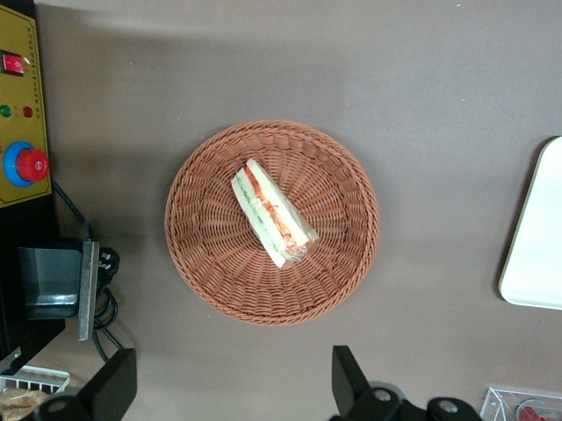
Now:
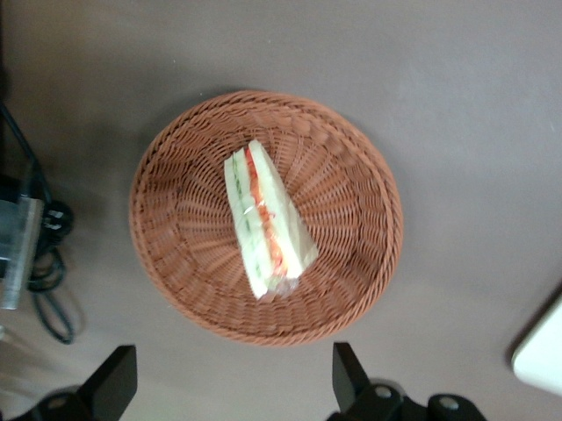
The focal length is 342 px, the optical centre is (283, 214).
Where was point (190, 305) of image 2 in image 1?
[228, 303]
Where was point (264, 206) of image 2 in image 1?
[268, 201]
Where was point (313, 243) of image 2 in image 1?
[313, 228]
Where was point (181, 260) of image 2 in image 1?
[212, 269]
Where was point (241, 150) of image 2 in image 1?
[242, 169]
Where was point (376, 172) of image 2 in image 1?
[343, 159]
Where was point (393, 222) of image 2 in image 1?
[367, 193]
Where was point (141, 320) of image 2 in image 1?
[188, 335]
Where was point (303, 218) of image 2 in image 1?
[300, 211]
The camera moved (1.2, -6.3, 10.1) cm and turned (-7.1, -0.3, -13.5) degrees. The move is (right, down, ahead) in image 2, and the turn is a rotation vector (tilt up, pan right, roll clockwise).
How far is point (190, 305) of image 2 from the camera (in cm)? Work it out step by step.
In image 1: (228, 303)
Lens distortion: small
With the camera's turn undone = (228, 303) rotated by (7.1, 0.3, 13.5) degrees = (217, 245)
Disparity in y = 245 − 305 = -60 px
Pixels from centre = 245 − 214 = 31 px
Depth = (focal length × move down − pixels from centre × move ahead) / disparity = (342 × (-6.3) − 31 × 10.1) / (-60) = (-2154.6 − 313.1) / (-60) = -2467.7 / (-60) = 41.1 cm
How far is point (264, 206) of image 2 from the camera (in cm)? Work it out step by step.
In image 1: (268, 201)
Lens distortion: small
With the camera's turn undone = (268, 201) rotated by (7.1, 0.3, 13.5) degrees = (278, 156)
Disparity in y = 156 − 206 = -50 px
Pixels from centre = 156 − 214 = -58 px
Depth = (focal length × move down − pixels from centre × move ahead) / disparity = (342 × (-6.3) − (-58) × 10.1) / (-50) = (-2154.6 − (-585.8)) / (-50) = -1568.8 / (-50) = 31.4 cm
